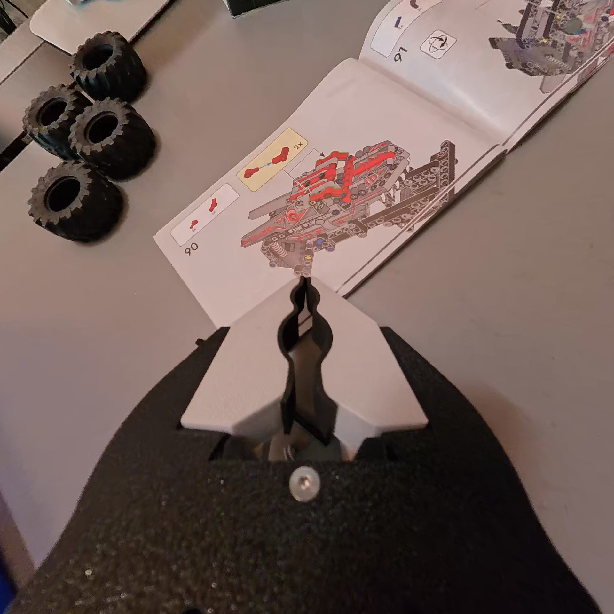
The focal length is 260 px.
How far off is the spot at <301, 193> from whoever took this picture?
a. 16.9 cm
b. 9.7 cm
a.
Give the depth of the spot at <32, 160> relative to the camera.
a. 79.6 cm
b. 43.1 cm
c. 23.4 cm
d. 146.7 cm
c.
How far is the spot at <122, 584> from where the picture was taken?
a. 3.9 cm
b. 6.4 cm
a.
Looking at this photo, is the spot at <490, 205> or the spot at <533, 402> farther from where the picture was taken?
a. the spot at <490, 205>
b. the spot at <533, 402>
a.
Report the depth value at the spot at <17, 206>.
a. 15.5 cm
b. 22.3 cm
b.
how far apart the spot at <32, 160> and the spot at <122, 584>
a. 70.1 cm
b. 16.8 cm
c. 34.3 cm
c.
